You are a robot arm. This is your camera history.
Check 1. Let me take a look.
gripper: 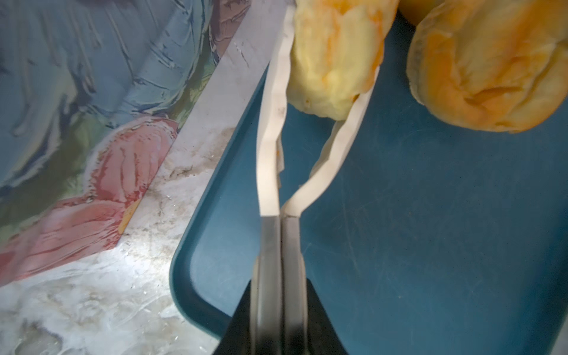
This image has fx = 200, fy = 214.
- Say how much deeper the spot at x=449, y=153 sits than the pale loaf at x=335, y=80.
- 6.4cm
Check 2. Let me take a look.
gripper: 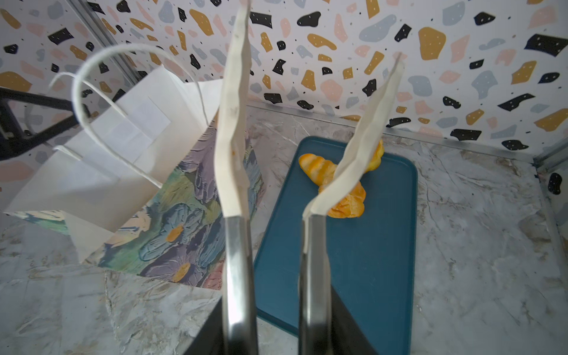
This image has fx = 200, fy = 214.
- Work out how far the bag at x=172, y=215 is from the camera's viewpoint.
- 18.8cm
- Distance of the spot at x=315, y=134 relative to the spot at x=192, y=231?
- 39.0cm
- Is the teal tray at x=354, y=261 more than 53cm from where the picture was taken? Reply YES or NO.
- NO
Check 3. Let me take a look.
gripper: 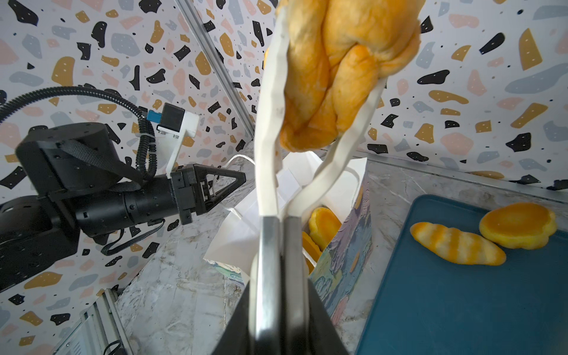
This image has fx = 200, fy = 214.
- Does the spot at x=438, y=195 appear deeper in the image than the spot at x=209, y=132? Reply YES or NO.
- NO
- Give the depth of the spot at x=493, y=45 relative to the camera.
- 31.3cm
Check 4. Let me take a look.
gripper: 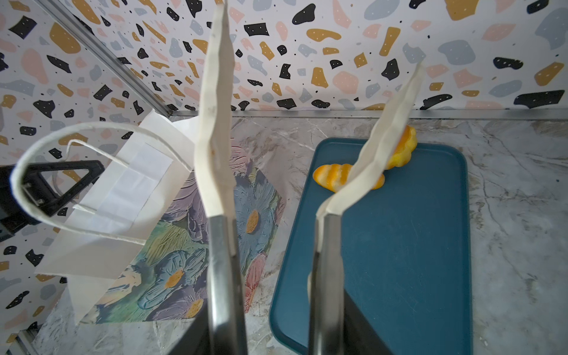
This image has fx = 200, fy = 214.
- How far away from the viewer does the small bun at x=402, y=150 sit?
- 33.7cm
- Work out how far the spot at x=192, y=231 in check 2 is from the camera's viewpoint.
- 22.6cm
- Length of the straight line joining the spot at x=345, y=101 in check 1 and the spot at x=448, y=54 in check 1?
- 7.3cm
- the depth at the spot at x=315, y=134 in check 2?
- 52.4cm
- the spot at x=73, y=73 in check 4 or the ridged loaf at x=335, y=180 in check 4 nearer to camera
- the ridged loaf at x=335, y=180 in check 4
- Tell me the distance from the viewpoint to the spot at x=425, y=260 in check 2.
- 36.1cm
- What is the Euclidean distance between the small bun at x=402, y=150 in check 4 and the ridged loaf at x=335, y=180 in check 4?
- 12.1cm
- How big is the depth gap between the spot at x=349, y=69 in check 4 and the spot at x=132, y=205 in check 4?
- 16.1cm
